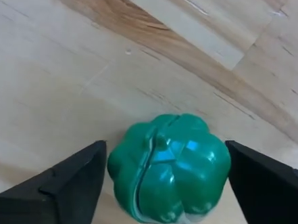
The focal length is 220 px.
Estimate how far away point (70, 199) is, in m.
0.067
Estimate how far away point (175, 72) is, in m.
0.099
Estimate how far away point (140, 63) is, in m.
0.096
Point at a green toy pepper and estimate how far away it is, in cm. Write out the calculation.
Pixel: (169, 167)
Endpoints: (128, 129), (210, 211)
Span in pixels = √((210 − 128)² + (211 − 129)²) = 116 px
Physical span ≈ 4.4 cm
Distance = focal length × physical span / span in pixels = 220 × 4.4 / 116 = 8.3 cm
